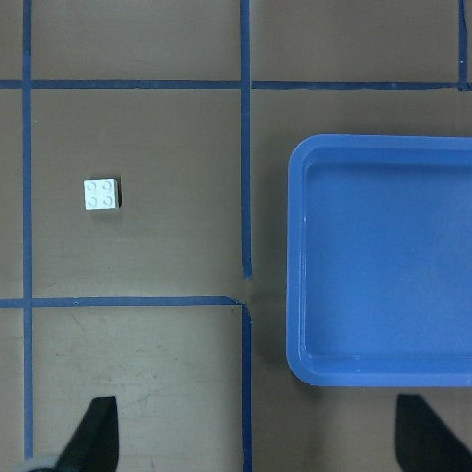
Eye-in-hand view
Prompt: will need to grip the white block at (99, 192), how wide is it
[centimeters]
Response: 3.4 centimeters.

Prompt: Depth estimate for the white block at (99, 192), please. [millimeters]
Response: 490 millimeters.

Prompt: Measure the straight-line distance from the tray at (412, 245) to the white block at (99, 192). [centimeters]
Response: 34.9 centimeters.

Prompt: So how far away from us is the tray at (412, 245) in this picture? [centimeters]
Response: 51.0 centimeters.

